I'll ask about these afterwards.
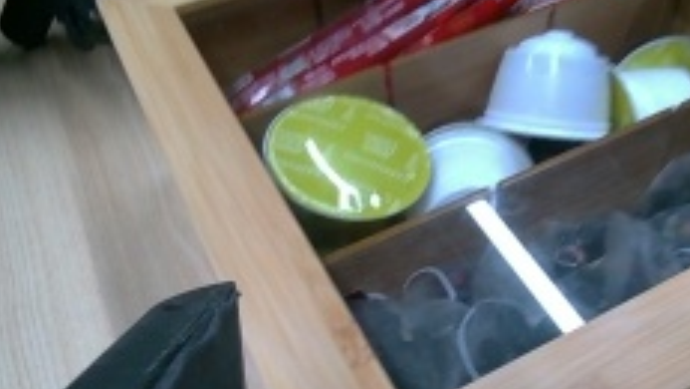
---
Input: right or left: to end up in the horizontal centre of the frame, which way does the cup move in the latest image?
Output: Left
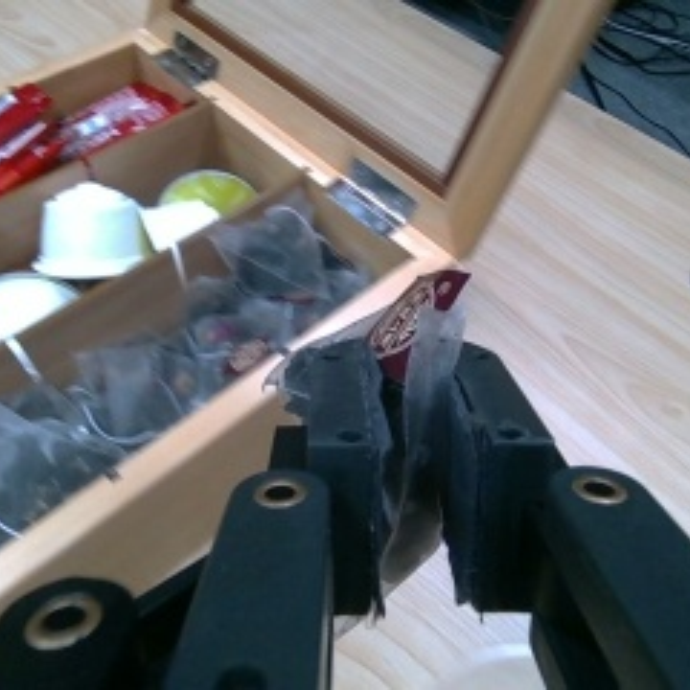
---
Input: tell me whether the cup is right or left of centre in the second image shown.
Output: Left
